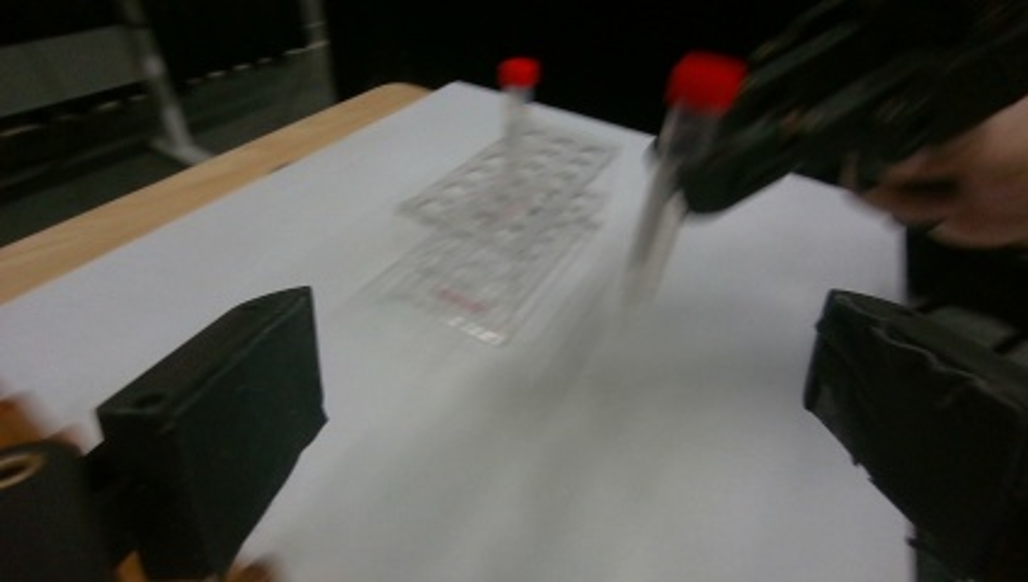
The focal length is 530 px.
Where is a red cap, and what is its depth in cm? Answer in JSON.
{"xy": [709, 73], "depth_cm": 16.9}
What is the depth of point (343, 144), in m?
0.51
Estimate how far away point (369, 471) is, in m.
0.25
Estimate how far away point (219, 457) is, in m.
0.07
